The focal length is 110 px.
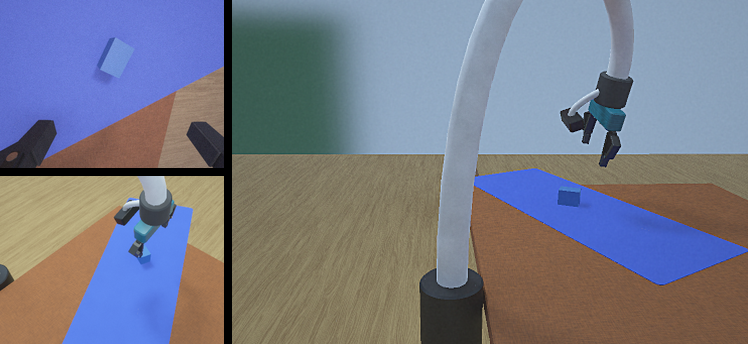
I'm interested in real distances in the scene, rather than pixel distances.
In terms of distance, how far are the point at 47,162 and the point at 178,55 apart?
339 millimetres

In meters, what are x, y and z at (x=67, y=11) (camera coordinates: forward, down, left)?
(0.157, -0.100, 0.061)

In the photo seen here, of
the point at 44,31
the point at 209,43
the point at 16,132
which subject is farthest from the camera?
the point at 209,43

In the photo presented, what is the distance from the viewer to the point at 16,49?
15.7 centimetres

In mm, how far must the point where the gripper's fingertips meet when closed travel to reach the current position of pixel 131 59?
141

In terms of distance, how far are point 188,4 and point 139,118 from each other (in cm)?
23.1

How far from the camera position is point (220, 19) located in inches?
8.63

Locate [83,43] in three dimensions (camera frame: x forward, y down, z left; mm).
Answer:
(175, -62, 44)

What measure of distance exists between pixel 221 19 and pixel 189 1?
0.280 ft

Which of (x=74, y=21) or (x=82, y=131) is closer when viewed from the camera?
(x=74, y=21)

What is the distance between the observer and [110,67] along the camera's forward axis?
16.1 cm

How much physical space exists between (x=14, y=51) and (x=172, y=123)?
6.349 feet

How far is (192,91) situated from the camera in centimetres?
155.8

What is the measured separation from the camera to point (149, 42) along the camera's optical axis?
0.655 feet

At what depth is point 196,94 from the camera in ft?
5.22

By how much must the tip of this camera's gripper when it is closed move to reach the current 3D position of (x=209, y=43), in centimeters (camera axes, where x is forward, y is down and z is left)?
(14.4, -11.6, -19.0)

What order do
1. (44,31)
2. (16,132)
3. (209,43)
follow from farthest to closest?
(209,43) → (16,132) → (44,31)

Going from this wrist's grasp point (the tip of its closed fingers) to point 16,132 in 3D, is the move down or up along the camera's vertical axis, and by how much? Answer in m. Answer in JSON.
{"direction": "down", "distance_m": 0.050}

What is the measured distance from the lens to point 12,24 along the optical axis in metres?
0.15

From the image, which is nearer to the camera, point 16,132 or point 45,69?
point 45,69

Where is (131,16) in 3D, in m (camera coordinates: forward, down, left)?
(0.179, -0.106, -0.030)

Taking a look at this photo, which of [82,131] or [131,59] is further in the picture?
[82,131]

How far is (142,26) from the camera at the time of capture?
188mm

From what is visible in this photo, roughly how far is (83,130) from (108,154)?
9.5 centimetres

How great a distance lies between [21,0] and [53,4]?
3.6cm

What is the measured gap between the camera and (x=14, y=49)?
156 mm

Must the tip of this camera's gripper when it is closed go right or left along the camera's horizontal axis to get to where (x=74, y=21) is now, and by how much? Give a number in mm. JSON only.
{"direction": "left", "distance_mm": 61}
